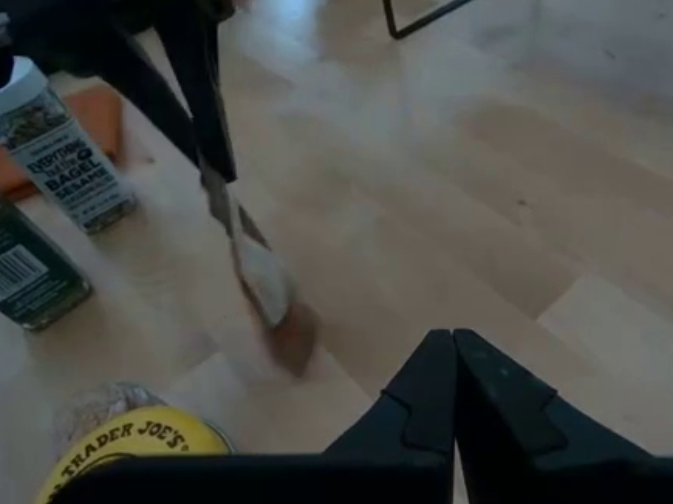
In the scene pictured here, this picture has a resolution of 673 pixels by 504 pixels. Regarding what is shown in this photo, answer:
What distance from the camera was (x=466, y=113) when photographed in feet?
1.21

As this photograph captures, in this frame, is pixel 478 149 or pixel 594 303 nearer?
pixel 594 303

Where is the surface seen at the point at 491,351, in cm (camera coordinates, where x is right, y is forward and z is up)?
(2.8, 8.8, -1.8)

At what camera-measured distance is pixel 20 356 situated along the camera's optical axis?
32.0cm

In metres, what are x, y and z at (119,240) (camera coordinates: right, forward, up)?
(-0.148, 0.367, 0.008)

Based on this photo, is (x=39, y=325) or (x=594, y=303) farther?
(x=39, y=325)

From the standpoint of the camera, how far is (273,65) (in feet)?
1.59

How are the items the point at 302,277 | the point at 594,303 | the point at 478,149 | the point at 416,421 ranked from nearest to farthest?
the point at 416,421
the point at 594,303
the point at 302,277
the point at 478,149

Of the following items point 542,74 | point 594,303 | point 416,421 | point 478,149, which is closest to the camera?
point 416,421

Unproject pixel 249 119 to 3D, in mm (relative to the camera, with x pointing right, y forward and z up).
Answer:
(-70, 432, 110)

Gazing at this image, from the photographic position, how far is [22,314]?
1.033 ft

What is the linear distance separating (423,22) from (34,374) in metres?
0.42

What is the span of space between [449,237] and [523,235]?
4.4cm

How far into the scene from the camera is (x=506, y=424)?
6.2 cm

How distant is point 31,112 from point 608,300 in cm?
34.2

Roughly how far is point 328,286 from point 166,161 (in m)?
0.20

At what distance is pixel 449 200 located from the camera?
319mm

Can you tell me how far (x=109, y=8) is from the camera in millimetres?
194

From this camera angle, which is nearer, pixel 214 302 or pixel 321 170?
pixel 214 302

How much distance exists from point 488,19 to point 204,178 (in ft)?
1.16

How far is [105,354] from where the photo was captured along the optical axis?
30.5 centimetres

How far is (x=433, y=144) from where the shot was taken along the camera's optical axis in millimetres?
356

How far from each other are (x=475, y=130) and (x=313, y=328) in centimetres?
18.7
